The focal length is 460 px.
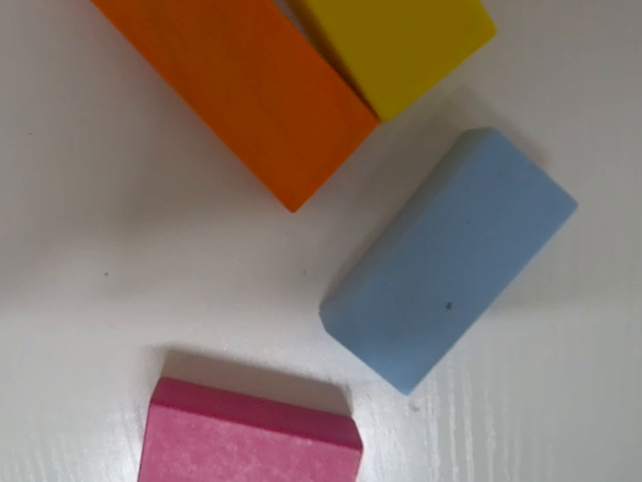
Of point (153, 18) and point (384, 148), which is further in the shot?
point (384, 148)

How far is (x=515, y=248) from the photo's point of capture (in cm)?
13.3

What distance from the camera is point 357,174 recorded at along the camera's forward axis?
0.136m

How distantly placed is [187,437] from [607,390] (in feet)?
0.408

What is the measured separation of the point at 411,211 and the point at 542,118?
0.042 metres

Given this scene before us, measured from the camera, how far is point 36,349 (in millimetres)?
122

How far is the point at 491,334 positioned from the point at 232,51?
0.105 m

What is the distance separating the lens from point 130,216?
0.401ft

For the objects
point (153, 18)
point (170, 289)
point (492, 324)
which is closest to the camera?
point (153, 18)

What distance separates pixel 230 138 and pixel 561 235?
9.7 centimetres

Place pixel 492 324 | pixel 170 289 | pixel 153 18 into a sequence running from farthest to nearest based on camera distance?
pixel 492 324, pixel 170 289, pixel 153 18

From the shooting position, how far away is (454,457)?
6.03 inches

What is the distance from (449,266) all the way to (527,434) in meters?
0.062

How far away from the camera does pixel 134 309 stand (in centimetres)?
12.7

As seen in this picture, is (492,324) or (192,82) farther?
(492,324)

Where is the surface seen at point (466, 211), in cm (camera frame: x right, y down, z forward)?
(3.5, -0.6, 13.1)

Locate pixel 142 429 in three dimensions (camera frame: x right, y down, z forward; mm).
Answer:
(-56, 56, 133)

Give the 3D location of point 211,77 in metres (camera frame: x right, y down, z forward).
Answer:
(-0.027, -0.037, 0.112)

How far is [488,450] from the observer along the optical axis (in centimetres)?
15.5

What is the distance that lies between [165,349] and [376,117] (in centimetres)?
8.4

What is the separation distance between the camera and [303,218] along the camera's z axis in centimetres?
13.3

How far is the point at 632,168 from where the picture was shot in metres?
0.149

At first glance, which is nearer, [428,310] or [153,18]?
[153,18]
